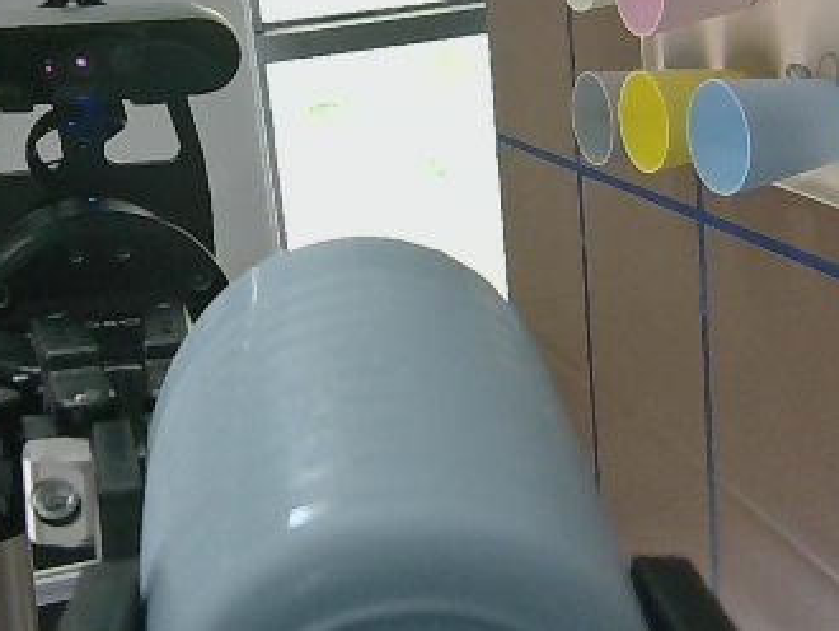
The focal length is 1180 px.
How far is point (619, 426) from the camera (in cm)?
121.1
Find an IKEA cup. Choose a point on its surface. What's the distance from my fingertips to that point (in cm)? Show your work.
Where the fingertips would meet: at (386, 623), depth: about 16.0 cm
IKEA cup: at (652, 110), depth: about 85.5 cm
Forward = object depth - fingertip depth = 85.5 - 16.0 = 69.5 cm
Right of the fingertips: about 24.0 cm
Down from the fingertips: about -11.1 cm
Total distance = sqrt(forward^2 + right^2 + down^2) = sqrt(69.5^2 + 24.0^2 + (-11.1)^2) = 74.4 cm
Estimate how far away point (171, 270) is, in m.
0.30
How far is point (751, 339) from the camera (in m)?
0.93
